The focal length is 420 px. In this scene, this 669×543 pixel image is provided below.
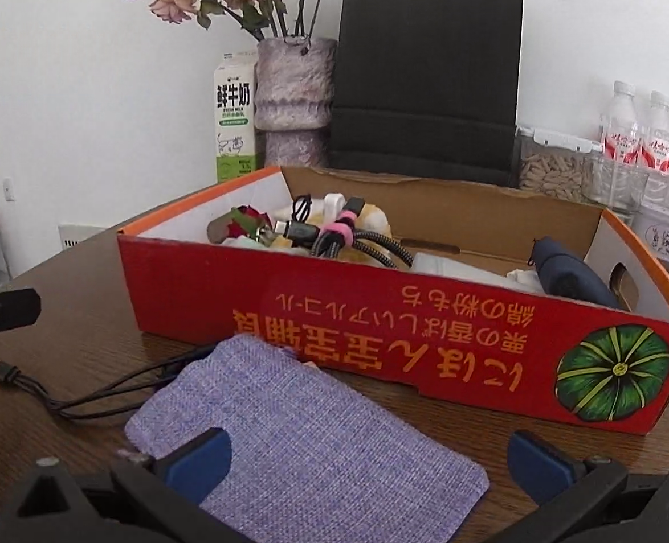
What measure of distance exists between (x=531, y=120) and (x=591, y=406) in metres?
0.532

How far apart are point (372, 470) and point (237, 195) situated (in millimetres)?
273

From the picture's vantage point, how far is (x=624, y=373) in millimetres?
161

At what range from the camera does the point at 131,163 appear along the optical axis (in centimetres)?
93.6

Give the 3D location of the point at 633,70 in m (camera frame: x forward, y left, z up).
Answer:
(0.473, -0.436, 0.329)

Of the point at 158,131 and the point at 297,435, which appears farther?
the point at 158,131

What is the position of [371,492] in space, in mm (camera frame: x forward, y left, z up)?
(150, -14, -86)

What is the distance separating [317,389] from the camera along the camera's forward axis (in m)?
0.191

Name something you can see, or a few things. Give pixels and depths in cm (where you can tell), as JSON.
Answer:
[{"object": "purple fabric pouch", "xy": [308, 432], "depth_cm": 17.3}, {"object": "red cardboard box", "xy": [426, 341], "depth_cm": 19.4}, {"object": "dark blue pouch", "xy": [570, 276], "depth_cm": 19.7}, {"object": "black USB cable", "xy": [6, 373]}]

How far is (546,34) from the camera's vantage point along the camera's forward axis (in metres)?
0.515

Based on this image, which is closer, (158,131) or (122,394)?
(122,394)

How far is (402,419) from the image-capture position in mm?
196

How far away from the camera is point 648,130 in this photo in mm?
468

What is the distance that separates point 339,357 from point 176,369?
0.094 m

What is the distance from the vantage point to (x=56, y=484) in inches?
2.58

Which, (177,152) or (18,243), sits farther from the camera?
(18,243)

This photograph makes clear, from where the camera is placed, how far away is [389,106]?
0.555 meters

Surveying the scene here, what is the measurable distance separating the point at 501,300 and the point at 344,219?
13.2 cm
